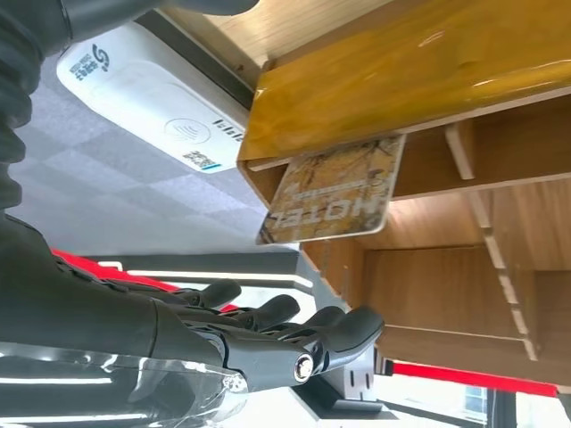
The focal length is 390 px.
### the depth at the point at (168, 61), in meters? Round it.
0.19 m

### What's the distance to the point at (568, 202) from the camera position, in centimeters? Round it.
18 cm

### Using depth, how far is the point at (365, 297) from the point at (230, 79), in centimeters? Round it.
16 cm

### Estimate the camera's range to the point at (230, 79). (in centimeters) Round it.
22 cm

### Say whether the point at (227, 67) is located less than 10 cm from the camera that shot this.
No

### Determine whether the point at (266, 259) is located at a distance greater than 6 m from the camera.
No

